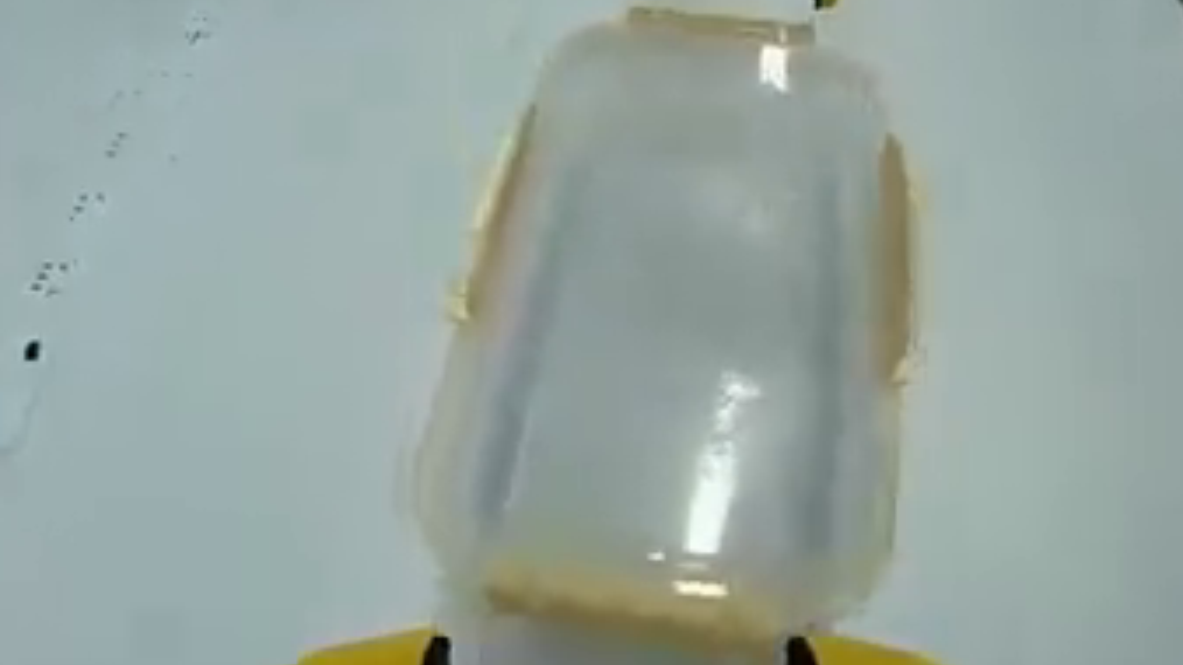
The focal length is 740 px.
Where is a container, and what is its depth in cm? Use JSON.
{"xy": [659, 439], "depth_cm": 23.2}
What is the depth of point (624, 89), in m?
0.310
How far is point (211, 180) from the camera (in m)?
0.301
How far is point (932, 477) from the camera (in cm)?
22.0
